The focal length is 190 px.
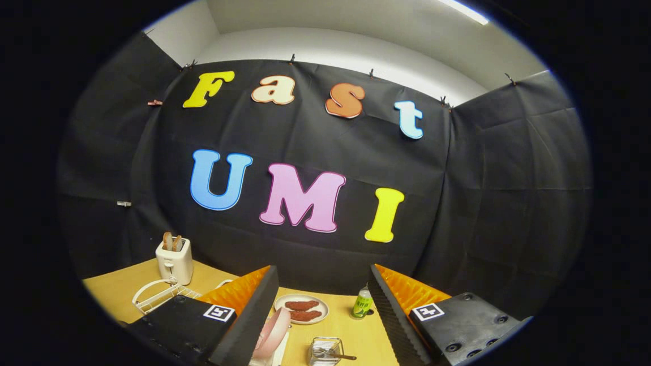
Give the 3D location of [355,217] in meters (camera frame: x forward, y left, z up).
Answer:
(0.827, -0.136, -0.180)

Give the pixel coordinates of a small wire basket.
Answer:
(325, 352)

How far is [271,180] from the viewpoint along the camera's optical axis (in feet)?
2.59

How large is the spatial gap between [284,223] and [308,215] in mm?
115

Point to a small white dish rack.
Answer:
(268, 360)

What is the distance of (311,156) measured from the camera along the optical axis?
0.82m

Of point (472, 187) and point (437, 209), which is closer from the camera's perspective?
point (472, 187)

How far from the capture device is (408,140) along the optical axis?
0.89m

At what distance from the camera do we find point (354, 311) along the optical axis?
496 millimetres

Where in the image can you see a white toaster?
[175, 259]

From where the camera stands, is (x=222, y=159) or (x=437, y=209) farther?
(x=437, y=209)

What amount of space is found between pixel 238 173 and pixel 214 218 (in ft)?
0.90

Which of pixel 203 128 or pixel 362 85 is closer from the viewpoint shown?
pixel 203 128

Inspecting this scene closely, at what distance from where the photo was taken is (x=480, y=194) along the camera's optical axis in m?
0.67

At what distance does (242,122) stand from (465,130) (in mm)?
1229

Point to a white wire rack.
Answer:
(158, 295)

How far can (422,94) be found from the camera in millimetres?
920

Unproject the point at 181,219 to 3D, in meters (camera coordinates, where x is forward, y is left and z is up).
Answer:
(0.718, 0.736, -0.199)

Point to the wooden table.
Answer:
[356,337]

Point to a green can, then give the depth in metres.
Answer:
(363, 304), 0.480 metres

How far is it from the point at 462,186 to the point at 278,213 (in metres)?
0.94

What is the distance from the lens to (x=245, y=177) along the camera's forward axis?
0.78m

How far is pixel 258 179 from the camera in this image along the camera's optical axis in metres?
0.78
